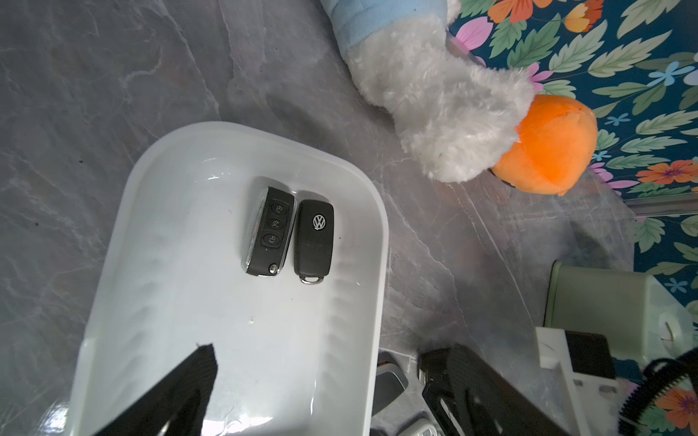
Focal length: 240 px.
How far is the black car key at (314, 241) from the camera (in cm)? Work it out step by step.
True span ≈ 3.2 cm
Opposite edges: (295, 240), (332, 243)
Apparent span = √((332 - 295)² + (243 - 240)²) = 37 px
Distance = focal length · true span / apparent span = 240 · 3.2 / 37 = 20.8 cm
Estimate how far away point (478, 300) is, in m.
0.32
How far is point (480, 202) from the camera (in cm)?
34.0
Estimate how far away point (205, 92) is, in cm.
20.2
